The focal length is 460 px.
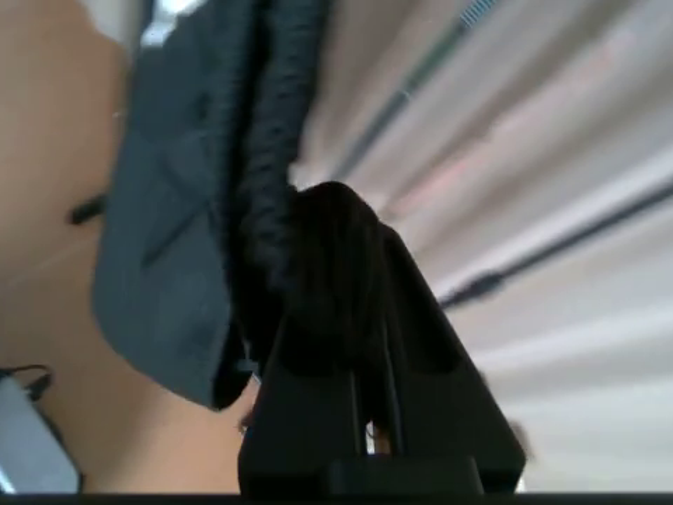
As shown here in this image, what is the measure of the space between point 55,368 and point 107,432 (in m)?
0.20

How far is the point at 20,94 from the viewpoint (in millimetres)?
1317

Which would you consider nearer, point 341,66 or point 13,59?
point 341,66

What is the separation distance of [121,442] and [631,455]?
3.866 feet

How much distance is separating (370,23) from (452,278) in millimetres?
567

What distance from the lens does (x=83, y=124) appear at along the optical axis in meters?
1.37

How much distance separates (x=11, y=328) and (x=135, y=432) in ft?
1.29

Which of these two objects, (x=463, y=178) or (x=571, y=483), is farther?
(x=571, y=483)

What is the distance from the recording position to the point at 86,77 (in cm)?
143.7

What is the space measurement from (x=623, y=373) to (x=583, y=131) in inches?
19.34

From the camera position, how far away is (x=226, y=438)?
3.913ft

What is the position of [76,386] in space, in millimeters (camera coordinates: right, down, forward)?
(-639, 329, 1090)

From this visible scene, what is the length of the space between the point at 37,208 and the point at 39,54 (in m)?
0.56

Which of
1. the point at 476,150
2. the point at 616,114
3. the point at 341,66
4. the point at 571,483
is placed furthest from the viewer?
the point at 571,483

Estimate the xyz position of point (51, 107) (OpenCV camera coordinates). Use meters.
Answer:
(-0.867, -0.441, 1.344)

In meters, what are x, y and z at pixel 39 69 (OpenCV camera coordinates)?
(-0.926, -0.572, 1.378)

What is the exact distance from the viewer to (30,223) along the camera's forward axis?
118.6 centimetres

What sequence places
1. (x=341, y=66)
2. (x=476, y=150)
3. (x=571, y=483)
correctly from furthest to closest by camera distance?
(x=571, y=483) → (x=341, y=66) → (x=476, y=150)

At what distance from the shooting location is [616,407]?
984 millimetres

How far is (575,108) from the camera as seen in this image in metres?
0.73

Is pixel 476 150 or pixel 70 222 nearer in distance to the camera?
pixel 476 150

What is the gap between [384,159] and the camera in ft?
3.27

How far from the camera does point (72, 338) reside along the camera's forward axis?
3.693ft
